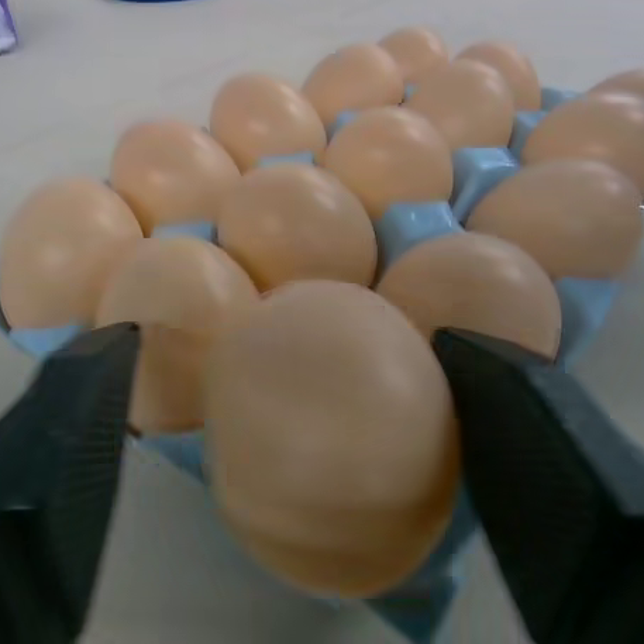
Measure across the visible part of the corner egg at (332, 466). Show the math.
Physical size ≈ 4.6 cm
Opposite edges: (332, 282), (332, 593)
Size in pixels = 593 − 282 = 311 px
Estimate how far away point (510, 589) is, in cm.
7.1
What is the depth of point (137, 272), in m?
0.116
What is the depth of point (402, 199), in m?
0.152
